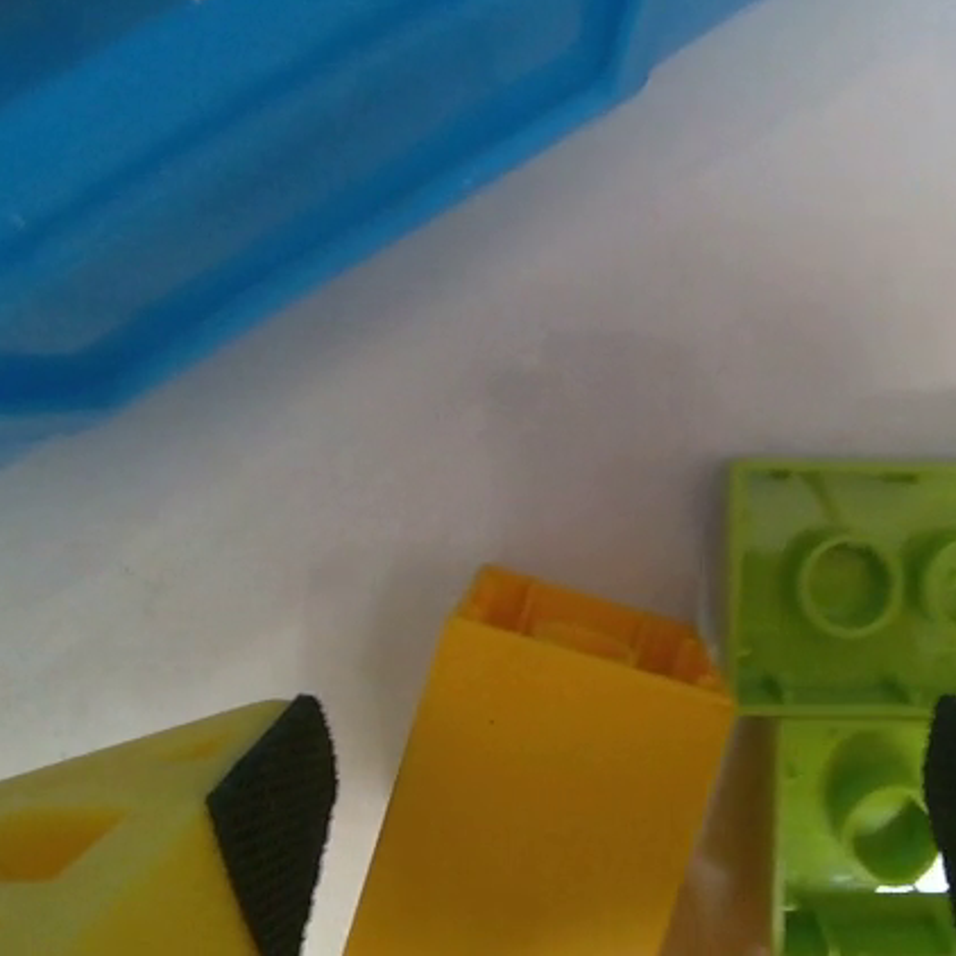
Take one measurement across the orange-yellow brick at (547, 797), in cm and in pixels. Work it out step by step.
Actual span: about 3.1 cm
Edges: (403, 754), (691, 841)
Span in the image = sqrt((691 - 403)^2 + (841 - 754)^2) = 301 px
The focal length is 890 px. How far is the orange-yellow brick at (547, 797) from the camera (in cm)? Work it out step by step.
Distance = focal length * actual span / span in the image = 890 * 3.1 / 301 = 9.2 cm
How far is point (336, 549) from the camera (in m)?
0.12
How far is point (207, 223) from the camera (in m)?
0.07
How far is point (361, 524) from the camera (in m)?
0.12
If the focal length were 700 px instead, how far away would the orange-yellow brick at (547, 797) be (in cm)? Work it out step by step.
Distance = focal length * actual span / span in the image = 700 * 3.1 / 301 = 7.2 cm
